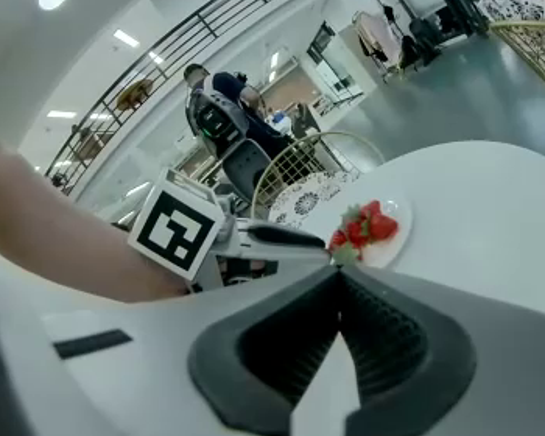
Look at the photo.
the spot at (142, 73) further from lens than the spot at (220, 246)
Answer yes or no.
Yes.
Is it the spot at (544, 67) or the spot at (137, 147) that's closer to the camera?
The spot at (544, 67).
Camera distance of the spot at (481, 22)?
1.65m.
